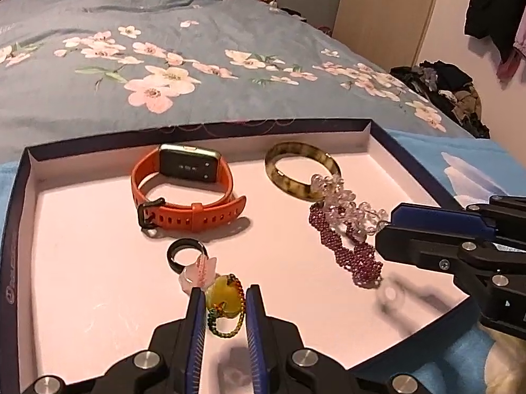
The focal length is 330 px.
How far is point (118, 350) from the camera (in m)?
0.14
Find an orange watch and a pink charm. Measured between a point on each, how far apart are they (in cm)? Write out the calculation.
Orange watch: at (191, 163), depth ≈ 21.7 cm
Pink charm: at (200, 274), depth ≈ 16.3 cm
Gap in the image plane ≈ 6.5 cm
Depth gap = 21.7 - 16.3 = 5.4 cm
Straight-line distance = √(gap in the image plane² + depth gap²) = √(6.5² + 5.4²) = 8.5 cm
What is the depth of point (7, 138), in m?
0.34
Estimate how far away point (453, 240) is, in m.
0.12
